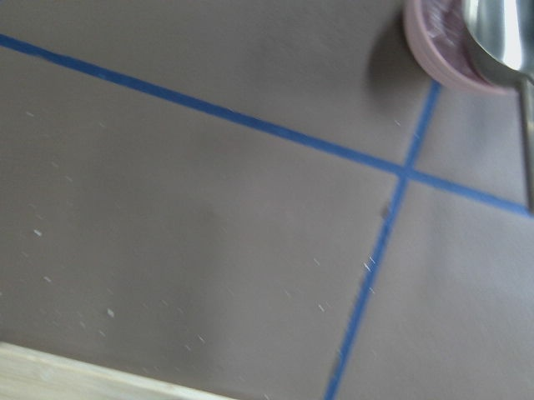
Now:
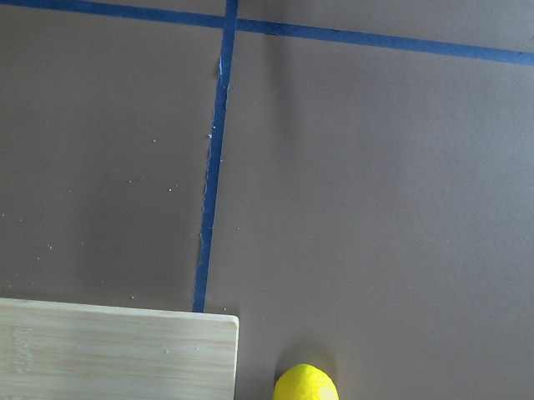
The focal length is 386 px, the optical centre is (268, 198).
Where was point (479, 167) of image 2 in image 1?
out of view
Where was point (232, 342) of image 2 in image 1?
out of view
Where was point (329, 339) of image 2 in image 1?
out of view
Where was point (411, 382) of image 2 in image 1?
out of view
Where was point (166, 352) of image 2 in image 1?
out of view
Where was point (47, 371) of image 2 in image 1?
out of view
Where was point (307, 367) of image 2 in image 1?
out of view
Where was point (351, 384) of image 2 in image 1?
out of view
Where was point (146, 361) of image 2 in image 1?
out of view
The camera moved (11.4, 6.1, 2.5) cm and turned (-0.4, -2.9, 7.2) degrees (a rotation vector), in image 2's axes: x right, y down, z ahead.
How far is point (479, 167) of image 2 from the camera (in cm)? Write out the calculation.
In image 1: out of view, so can't triangulate
Depth by eye ≈ 33.3 cm
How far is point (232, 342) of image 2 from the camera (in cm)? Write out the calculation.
In image 1: out of view, so can't triangulate
Depth by eye ≈ 32.2 cm
